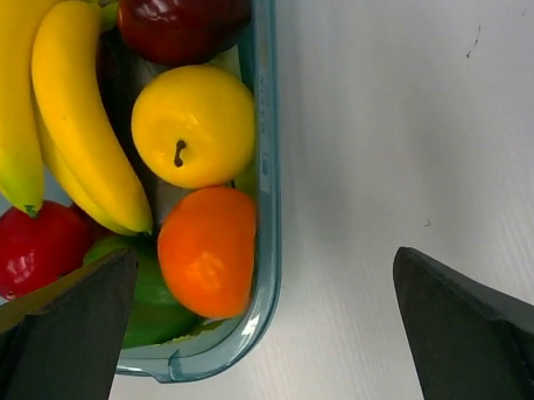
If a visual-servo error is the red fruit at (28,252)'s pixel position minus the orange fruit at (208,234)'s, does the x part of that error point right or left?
Left
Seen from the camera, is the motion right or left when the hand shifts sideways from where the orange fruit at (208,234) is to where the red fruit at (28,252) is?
Left
